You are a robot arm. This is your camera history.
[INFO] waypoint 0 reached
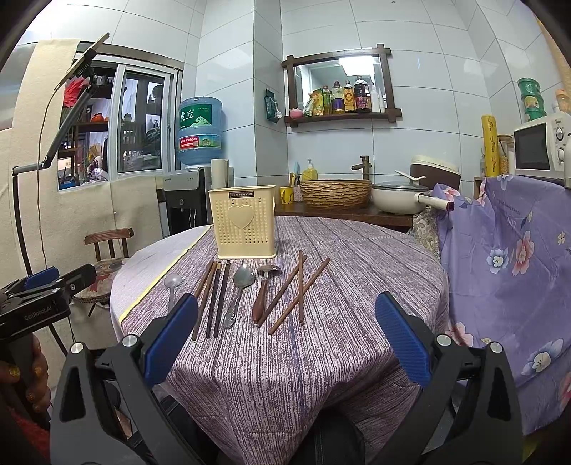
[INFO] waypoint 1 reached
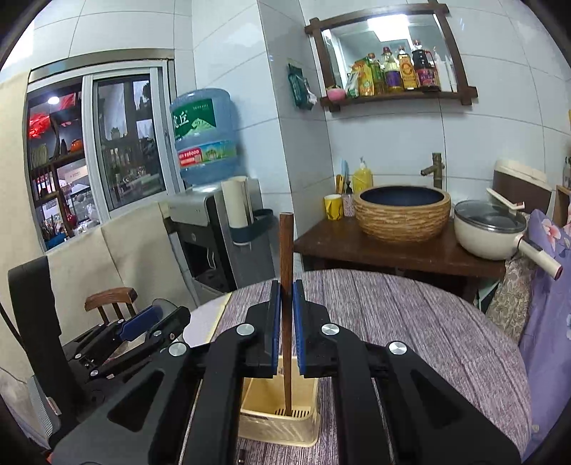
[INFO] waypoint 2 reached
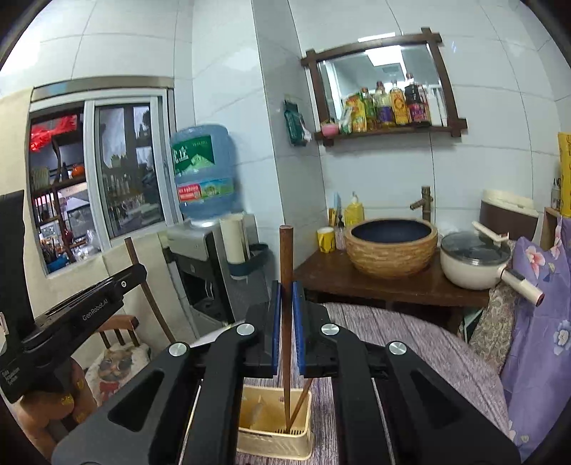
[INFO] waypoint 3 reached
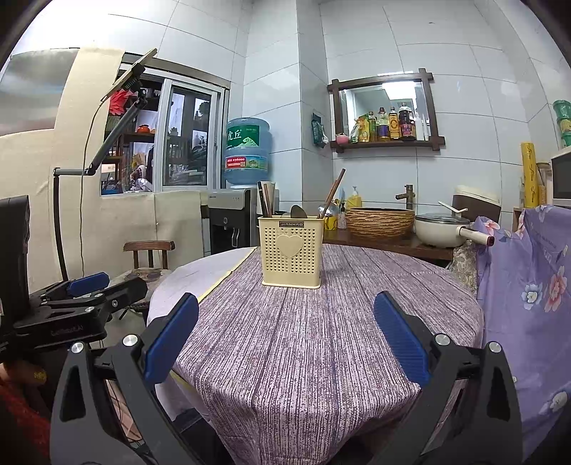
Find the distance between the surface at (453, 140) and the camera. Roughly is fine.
95 cm
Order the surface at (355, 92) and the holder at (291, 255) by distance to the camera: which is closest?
The holder at (291, 255)
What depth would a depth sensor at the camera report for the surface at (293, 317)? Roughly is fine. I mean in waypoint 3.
35 cm
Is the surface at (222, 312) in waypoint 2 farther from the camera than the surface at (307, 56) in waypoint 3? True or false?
False
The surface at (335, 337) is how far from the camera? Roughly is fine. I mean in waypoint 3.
29 cm
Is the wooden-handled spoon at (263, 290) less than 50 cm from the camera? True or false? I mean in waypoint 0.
True
